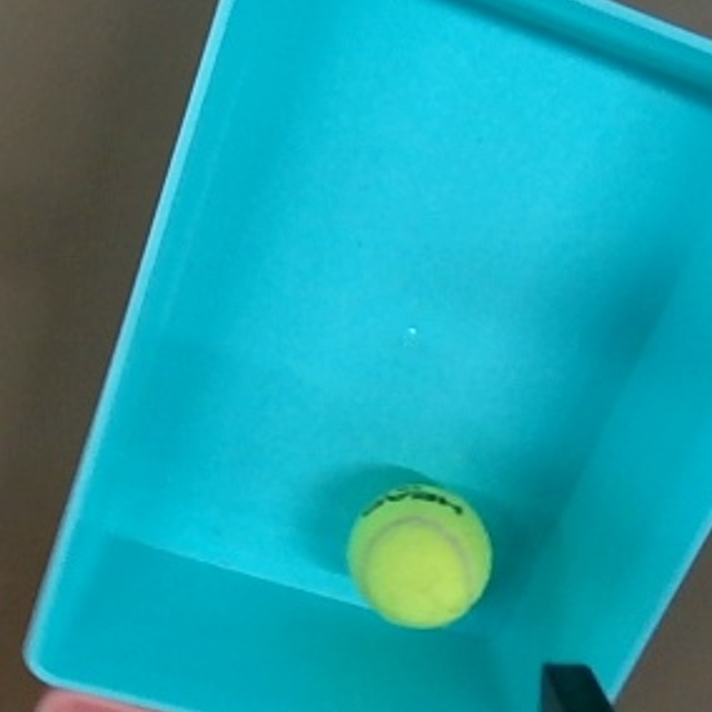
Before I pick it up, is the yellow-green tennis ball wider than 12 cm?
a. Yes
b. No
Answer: b
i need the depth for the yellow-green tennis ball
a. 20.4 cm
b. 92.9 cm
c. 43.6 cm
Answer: c
